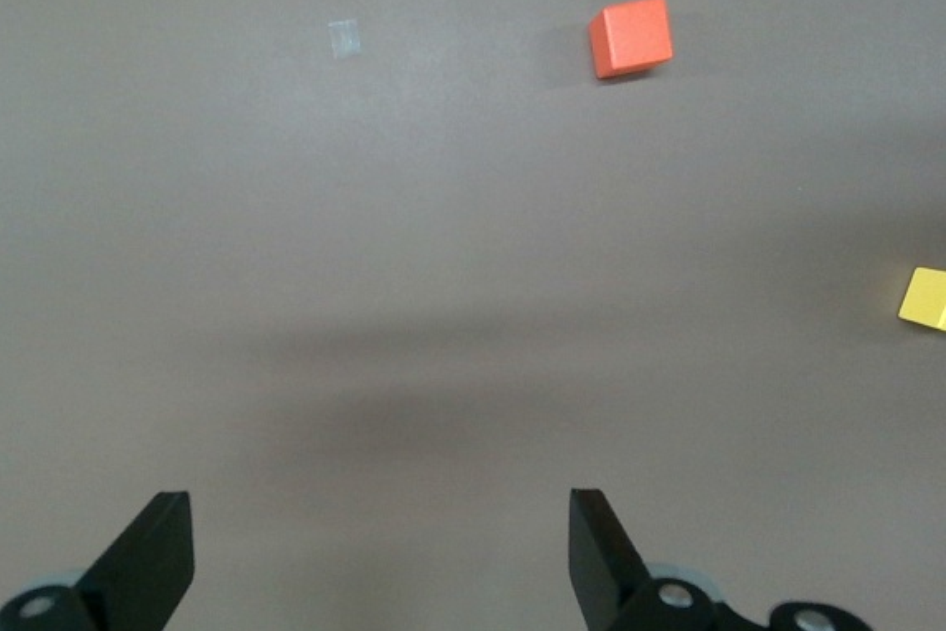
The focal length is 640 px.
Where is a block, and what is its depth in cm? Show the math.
Location: (633, 30)
Edges: (592, 43), (669, 31)
Span in the image = sqrt((669 - 592)^2 + (43 - 31)^2) = 78 px
True span: about 5.9 cm
Distance from the camera = focal length * true span / span in the image = 640 * 5.9 / 78 = 48.4 cm
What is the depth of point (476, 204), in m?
0.563
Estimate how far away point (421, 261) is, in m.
0.570
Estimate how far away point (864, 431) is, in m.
0.592
